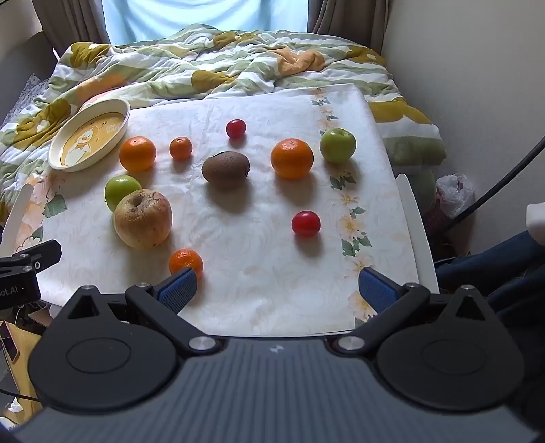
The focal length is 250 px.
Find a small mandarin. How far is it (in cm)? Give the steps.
Location: (181, 148)
Endpoints: (180, 136), (180, 162)
Apparent span = 162 - 136 = 26 px
Real span ≈ 3.7 cm
Distance = focal length × real span / apparent span = 250 × 3.7 / 26 = 35.6 cm
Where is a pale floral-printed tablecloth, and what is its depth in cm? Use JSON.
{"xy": [259, 273], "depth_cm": 27.0}
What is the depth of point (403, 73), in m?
0.970
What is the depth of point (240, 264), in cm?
27.5
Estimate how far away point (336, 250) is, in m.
0.285
